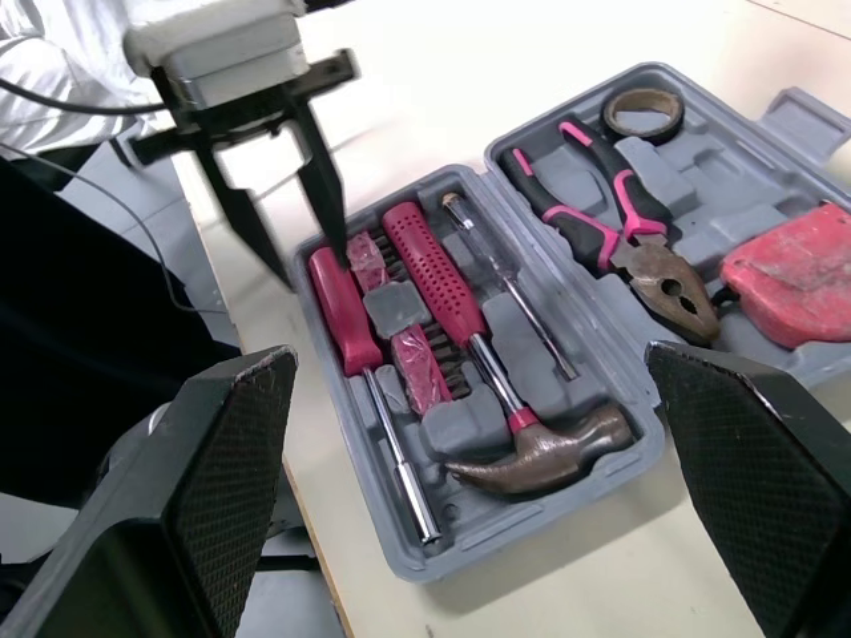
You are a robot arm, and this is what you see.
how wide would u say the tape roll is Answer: about 1.7 inches
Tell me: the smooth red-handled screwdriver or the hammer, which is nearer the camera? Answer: the hammer
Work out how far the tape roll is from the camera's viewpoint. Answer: about 11.7 inches
